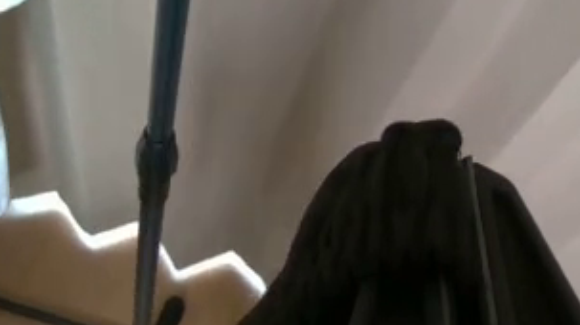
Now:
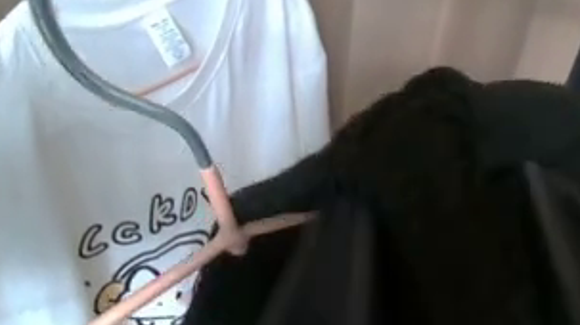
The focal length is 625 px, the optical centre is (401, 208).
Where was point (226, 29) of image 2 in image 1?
out of view
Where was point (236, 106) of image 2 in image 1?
out of view
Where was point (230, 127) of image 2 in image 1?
out of view
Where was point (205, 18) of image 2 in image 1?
out of view
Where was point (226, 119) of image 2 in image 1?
out of view
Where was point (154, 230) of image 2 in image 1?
out of view
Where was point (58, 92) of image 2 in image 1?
out of view
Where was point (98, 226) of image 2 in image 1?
out of view
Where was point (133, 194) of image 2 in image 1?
out of view
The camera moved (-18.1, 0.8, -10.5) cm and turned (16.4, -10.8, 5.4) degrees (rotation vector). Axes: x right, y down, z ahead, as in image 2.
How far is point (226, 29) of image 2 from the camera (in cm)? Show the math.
In image 1: out of view, so can't triangulate
Estimated depth ~ 60.5 cm
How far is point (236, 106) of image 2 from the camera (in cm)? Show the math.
In image 1: out of view, so can't triangulate
Estimated depth ~ 66.0 cm
